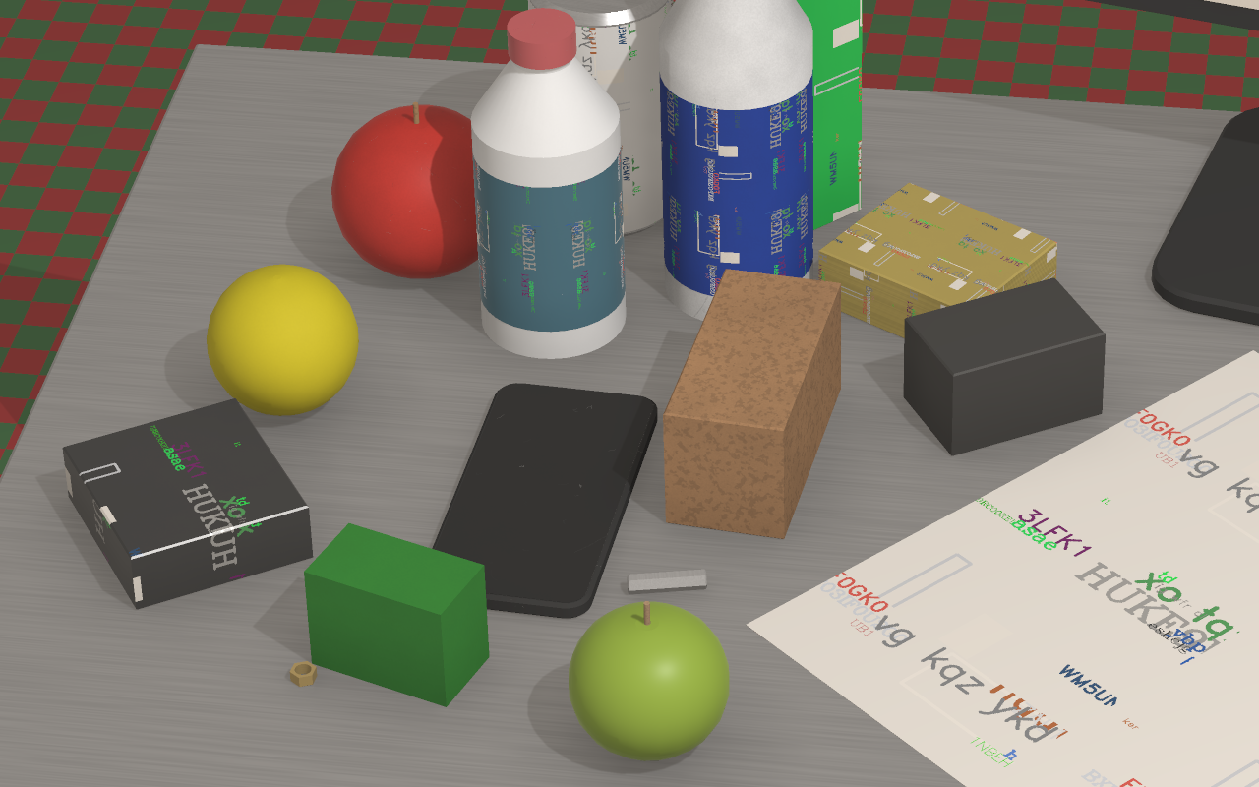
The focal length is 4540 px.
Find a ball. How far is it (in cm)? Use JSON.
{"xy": [282, 339], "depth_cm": 196.4}
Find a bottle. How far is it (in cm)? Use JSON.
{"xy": [548, 197], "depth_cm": 198.7}
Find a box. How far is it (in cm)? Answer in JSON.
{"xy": [1003, 366], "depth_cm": 195.4}
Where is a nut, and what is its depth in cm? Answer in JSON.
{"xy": [305, 670], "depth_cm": 186.2}
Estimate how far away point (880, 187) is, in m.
2.144
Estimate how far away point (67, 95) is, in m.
3.989
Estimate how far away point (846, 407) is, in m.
2.002
